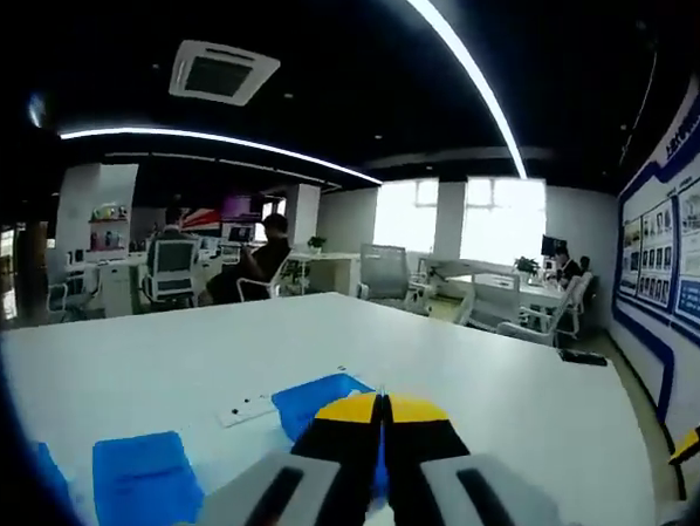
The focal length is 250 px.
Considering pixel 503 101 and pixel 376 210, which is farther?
pixel 376 210

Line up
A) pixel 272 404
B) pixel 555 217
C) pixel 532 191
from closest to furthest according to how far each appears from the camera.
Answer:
pixel 272 404, pixel 555 217, pixel 532 191

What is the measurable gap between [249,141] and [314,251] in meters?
2.317

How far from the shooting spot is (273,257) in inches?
83.24

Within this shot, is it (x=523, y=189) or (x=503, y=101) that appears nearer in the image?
(x=503, y=101)

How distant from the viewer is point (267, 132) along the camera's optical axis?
3.163m

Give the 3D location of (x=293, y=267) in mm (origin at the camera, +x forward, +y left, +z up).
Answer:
(4706, 1107, -83)

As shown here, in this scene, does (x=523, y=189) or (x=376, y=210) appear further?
(x=376, y=210)

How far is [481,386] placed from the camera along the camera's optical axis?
38.0 cm

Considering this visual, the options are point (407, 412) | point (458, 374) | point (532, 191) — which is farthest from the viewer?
point (532, 191)

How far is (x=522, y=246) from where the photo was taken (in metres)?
3.592

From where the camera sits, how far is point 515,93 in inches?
63.49

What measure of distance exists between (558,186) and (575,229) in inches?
32.67

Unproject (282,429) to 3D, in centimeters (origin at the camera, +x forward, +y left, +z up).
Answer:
(26.5, 9.6, -21.8)

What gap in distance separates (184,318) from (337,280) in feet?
13.395

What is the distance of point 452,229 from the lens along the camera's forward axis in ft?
14.475

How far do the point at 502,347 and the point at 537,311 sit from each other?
1.485m

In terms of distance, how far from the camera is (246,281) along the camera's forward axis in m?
2.015

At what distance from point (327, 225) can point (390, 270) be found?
4.121 meters

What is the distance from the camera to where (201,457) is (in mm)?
181

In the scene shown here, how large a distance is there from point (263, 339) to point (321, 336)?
15.0cm

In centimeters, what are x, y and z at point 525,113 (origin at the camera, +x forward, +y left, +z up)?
(188.6, -192.3, 179.2)

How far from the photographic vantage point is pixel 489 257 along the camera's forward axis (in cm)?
397.8
